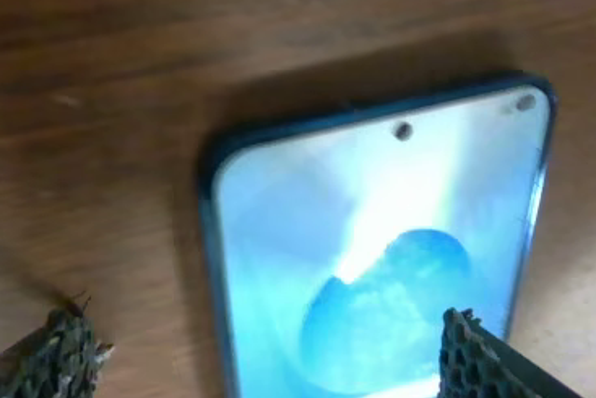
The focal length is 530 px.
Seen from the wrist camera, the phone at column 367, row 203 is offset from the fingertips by 0.018 m to the right.
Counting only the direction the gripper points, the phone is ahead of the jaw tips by 0.015 m.
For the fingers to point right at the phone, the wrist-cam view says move up.
